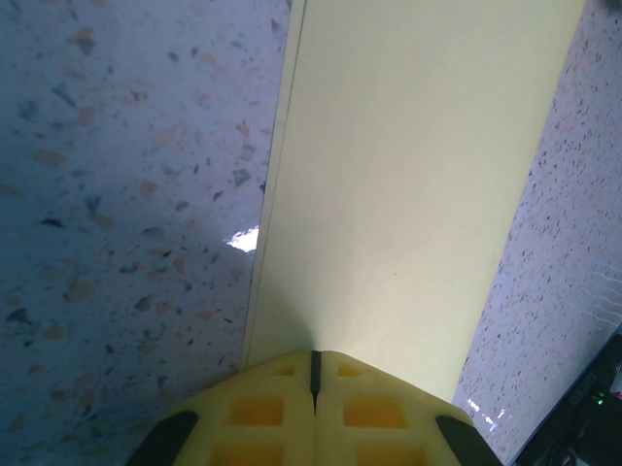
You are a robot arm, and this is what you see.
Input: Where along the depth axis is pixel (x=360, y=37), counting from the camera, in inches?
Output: 2.8 in
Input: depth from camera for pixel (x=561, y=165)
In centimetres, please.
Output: 15.5 cm
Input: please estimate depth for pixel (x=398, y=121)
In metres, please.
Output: 0.086 m
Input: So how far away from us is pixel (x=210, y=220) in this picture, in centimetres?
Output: 6.6 cm
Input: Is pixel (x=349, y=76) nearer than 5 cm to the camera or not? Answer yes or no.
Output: No
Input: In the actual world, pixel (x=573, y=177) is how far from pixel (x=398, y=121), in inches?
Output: 5.0 in
